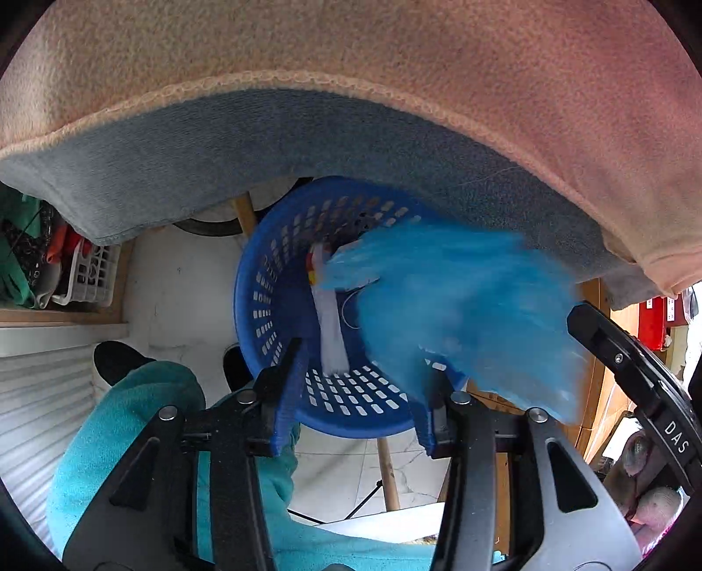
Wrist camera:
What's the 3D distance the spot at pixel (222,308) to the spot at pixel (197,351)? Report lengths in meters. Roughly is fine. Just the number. 0.12
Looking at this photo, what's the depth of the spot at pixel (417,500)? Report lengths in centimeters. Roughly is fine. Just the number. 64
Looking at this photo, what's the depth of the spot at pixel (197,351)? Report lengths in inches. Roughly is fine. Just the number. 22
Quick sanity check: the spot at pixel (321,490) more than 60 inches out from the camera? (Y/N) N.
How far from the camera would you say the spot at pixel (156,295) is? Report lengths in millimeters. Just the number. 542
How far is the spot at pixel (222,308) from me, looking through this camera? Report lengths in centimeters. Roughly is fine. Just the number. 59
